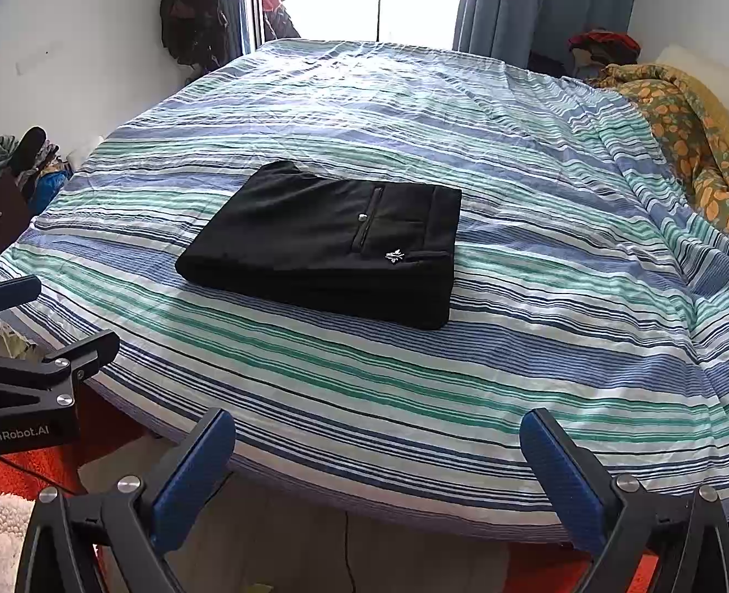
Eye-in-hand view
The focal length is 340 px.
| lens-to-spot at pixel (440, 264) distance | 13.1 in. |
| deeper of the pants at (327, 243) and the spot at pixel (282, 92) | The spot at pixel (282, 92). |
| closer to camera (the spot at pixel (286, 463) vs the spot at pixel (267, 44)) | The spot at pixel (286, 463). |
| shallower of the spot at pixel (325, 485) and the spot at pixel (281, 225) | The spot at pixel (325, 485). |
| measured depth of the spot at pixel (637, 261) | 16.7 in. |
